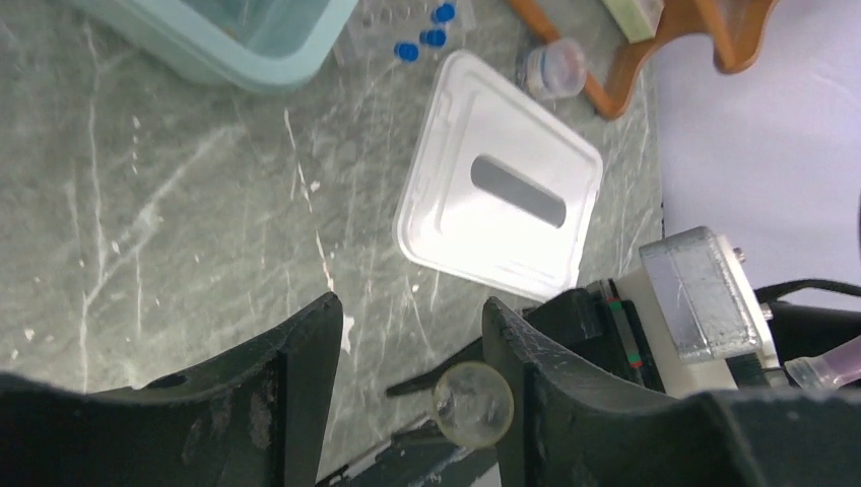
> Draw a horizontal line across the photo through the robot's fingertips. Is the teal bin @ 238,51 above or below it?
Above
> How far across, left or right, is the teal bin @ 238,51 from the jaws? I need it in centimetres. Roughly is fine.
Left 8cm
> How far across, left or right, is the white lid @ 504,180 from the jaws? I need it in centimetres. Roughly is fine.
Right 8cm
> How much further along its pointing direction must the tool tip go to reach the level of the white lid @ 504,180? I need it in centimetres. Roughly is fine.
About 27cm
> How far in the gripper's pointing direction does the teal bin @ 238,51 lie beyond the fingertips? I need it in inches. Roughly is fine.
About 4in
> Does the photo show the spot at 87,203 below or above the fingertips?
Above
